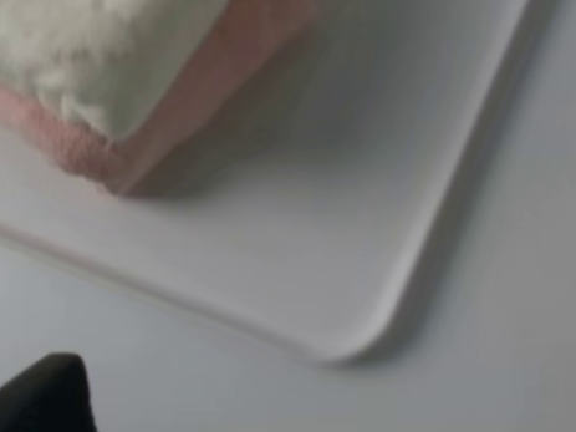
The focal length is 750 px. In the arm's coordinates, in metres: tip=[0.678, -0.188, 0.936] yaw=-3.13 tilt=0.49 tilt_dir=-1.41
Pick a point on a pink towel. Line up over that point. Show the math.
Pink towel: pixel (273, 8)
Going straight down, the gripper lands at: (402, 297)
Offset right in the image ≈ -0.051 m
Offset up in the image ≈ 0.122 m
Image right, in the arm's axes = (cos(yaw), sin(yaw)) = (cos(-3.13), sin(-3.13)) = (-1.000, -0.012)
Image up, in the arm's axes = (-sin(yaw), cos(yaw)) = (0.012, -1.000)
Move = offset right * image right + offset up * image up = -0.051 * (-1.000, -0.012) + 0.122 * (0.012, -1.000) = (0.052, -0.121) m
Goal = tip + move = (0.678, -0.188) + (0.052, -0.121) = (0.730, -0.309) m
Distance to move = sqrt(0.052^2 + (-0.121)^2) = 0.132 m
Already lined up (within 0.02 m)? 0.132 >= 0.02, so no
